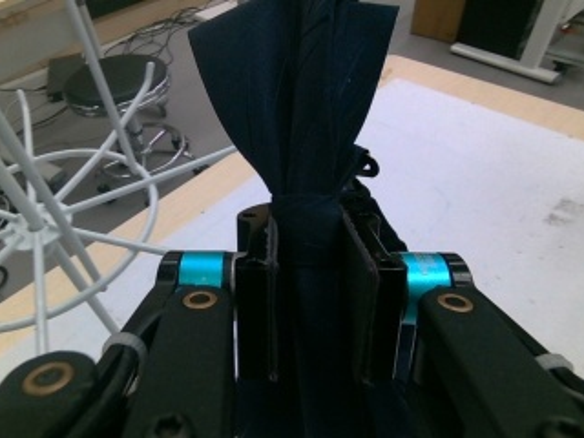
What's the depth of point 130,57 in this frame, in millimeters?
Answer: 1226 millimeters
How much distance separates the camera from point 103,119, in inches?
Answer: 68.8 inches
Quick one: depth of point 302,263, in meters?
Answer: 0.100 meters
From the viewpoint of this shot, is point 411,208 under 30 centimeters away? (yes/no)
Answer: no
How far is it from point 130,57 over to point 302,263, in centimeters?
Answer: 134.6 centimeters
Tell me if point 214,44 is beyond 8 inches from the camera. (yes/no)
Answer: no
